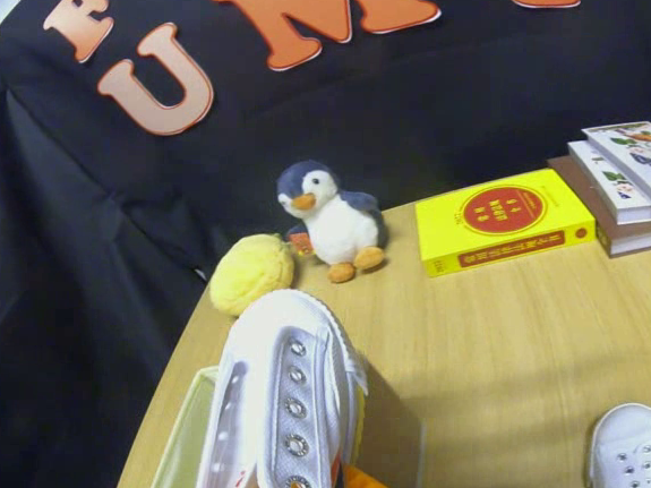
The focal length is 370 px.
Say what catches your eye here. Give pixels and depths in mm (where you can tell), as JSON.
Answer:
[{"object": "yellow book", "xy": [502, 222], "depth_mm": 519}, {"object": "clear storage box", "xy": [174, 481]}, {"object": "penguin toy", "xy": [332, 219], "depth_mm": 616}, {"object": "white shoe", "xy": [281, 402], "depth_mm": 122}, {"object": "yellow plush ball", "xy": [250, 272], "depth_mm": 632}]

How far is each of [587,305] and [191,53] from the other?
0.926 m

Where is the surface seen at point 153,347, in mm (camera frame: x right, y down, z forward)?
(-528, 339, 1005)

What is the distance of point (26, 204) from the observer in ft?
2.854

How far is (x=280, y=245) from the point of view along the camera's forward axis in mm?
700

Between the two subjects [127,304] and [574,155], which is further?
[127,304]

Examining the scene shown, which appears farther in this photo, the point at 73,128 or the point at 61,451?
the point at 73,128

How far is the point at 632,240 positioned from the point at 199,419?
1.951ft

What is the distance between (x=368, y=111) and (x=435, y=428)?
684mm

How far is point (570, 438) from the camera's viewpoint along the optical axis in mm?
249

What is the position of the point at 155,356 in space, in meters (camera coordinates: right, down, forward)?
(-0.524, 0.373, 1.003)

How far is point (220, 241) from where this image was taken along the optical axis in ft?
3.754

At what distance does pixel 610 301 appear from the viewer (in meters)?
0.354

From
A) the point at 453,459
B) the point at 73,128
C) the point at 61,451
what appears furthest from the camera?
the point at 73,128

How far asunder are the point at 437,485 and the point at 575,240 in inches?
16.45

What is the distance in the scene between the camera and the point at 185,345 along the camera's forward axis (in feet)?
2.325

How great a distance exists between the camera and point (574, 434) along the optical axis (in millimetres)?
251

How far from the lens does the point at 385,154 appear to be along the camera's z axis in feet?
2.642
